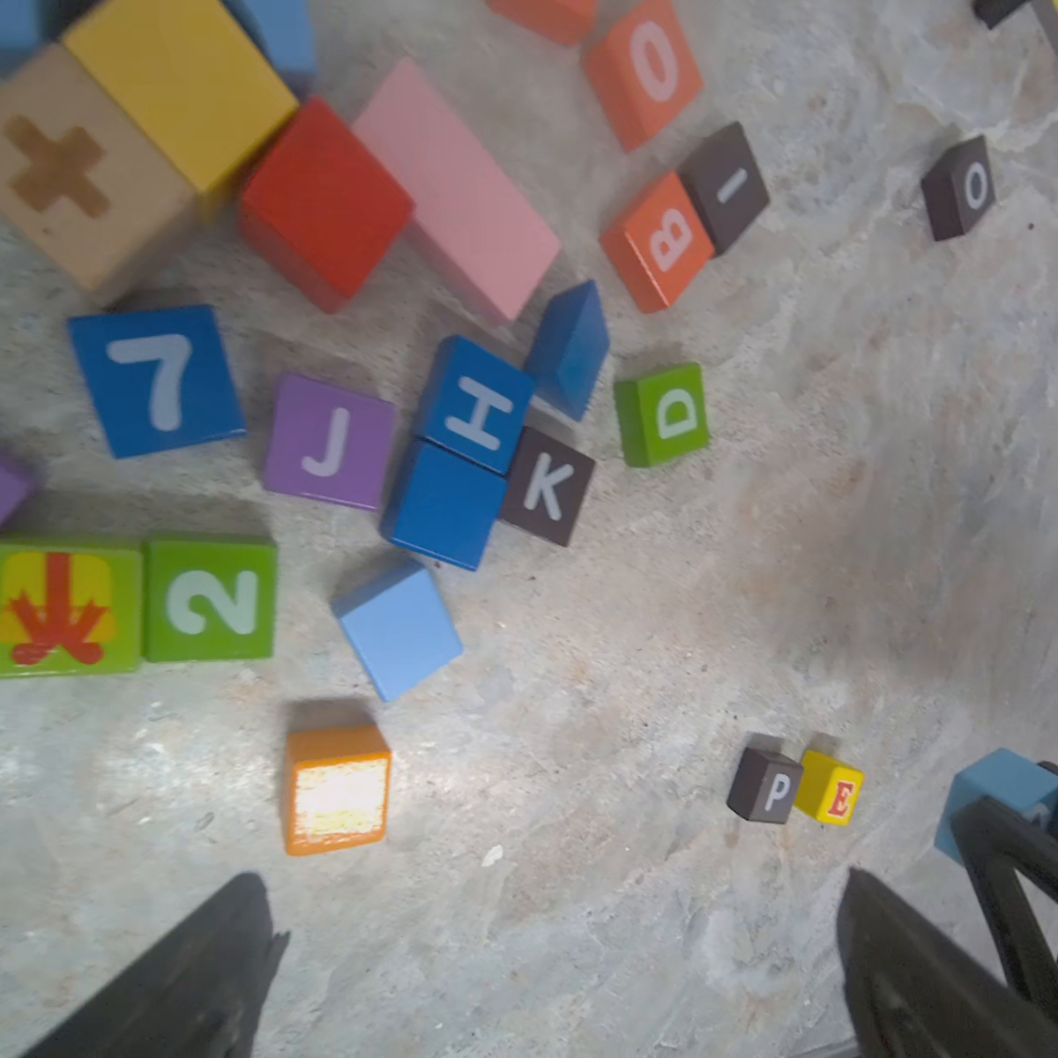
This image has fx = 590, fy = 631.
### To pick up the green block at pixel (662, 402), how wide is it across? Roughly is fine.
roughly 3 cm

